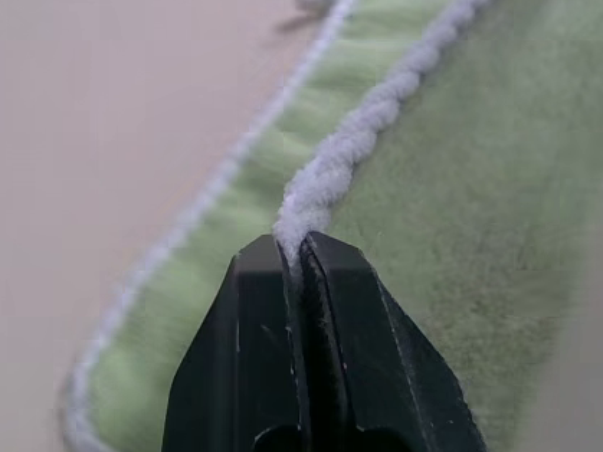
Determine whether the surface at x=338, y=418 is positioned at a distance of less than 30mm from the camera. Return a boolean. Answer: false
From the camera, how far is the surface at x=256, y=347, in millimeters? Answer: 66mm
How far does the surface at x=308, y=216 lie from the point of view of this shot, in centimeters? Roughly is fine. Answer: 10cm
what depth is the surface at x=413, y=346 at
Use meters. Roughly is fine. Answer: 0.07m
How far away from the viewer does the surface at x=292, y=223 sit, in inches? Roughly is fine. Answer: 4in
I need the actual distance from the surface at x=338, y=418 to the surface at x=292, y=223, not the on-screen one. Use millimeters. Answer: 42mm
